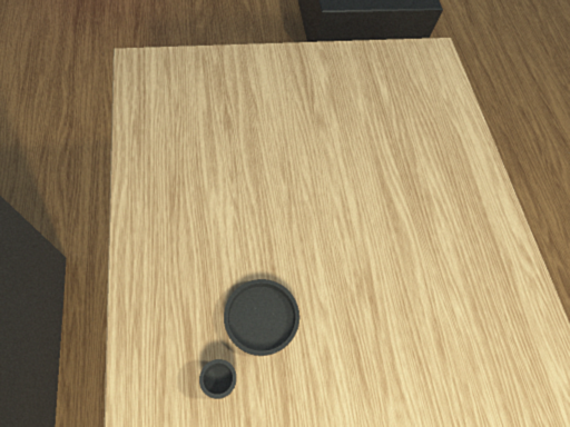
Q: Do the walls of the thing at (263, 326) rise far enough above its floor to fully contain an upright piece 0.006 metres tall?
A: Yep
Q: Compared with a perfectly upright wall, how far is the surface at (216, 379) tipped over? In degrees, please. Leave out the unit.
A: 90
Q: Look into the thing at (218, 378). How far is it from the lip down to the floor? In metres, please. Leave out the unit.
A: 0.022
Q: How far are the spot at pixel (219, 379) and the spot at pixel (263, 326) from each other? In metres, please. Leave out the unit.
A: 0.071
